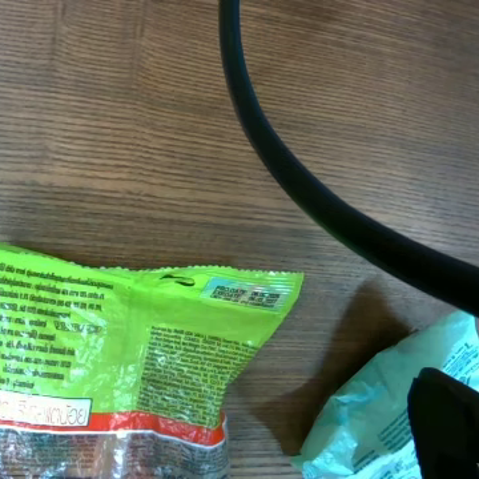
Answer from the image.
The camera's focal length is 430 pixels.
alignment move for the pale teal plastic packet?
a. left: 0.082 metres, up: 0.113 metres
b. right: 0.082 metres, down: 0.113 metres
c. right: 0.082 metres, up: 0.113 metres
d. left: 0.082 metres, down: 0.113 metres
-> b.
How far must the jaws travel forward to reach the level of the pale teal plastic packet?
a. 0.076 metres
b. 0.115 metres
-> a.
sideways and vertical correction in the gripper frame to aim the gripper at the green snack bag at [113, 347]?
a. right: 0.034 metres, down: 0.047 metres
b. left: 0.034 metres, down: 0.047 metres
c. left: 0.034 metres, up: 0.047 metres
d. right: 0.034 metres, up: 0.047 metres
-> b.
